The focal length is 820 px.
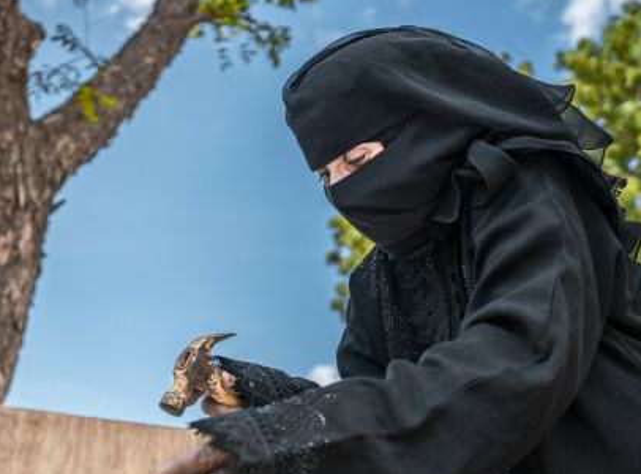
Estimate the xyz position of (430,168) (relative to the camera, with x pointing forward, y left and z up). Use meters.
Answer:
(1.38, -0.18, 0.11)

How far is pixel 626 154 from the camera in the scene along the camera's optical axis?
38.5 feet

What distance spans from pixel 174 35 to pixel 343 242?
740cm

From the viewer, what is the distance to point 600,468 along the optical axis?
4.00 ft

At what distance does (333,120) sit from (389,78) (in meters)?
0.12

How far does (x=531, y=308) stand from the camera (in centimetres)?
108

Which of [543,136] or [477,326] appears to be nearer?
[477,326]

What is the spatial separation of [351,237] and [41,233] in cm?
820

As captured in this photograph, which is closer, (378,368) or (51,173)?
(378,368)

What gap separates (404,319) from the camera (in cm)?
163

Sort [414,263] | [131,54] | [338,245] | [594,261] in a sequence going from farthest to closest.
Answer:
[338,245] > [131,54] > [414,263] > [594,261]

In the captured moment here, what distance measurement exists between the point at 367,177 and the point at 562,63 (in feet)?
40.1

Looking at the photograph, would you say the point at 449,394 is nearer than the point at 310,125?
Yes

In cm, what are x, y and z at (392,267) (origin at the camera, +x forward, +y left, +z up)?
(169, -15, -6)

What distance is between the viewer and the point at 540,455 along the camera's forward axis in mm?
1238

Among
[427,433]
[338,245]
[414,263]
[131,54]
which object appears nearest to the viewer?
[427,433]

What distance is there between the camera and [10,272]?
137 inches

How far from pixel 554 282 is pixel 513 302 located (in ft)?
0.24

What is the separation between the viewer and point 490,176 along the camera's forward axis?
1.28 metres

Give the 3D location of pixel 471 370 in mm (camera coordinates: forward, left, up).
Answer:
(1010, -185, -165)

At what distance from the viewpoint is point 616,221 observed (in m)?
1.43

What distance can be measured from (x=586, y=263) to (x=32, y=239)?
295 centimetres

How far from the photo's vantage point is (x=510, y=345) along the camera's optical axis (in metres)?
1.06
